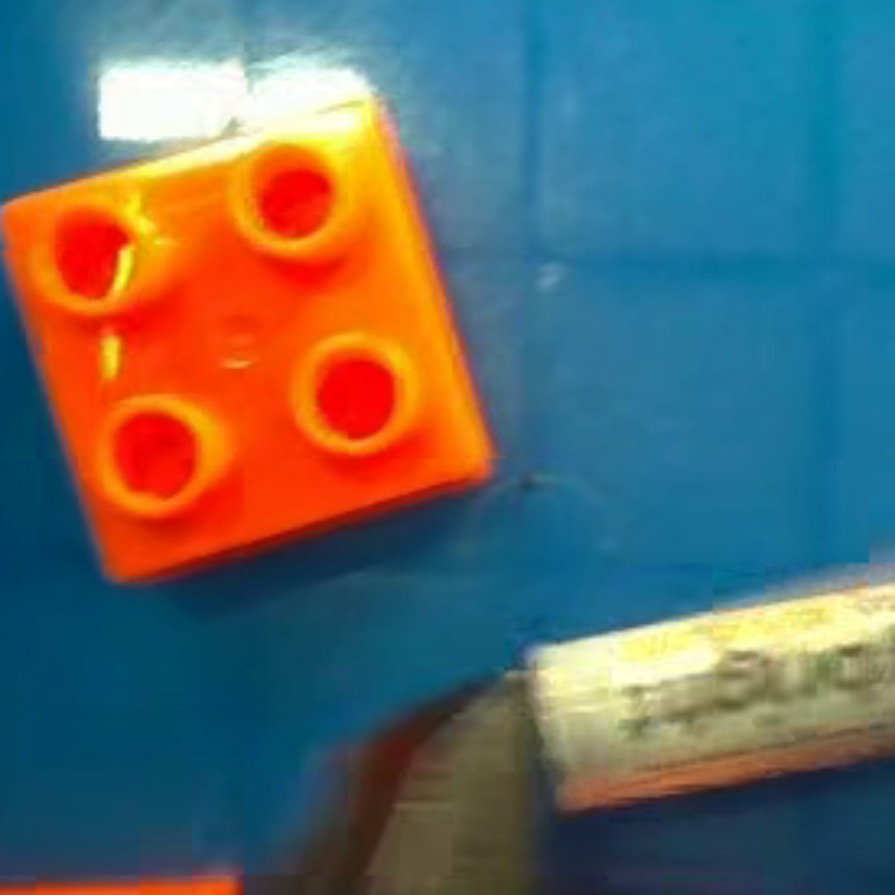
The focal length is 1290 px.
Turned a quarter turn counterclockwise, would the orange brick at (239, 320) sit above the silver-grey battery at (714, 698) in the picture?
no
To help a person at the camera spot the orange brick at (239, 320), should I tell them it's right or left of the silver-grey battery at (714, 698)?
left
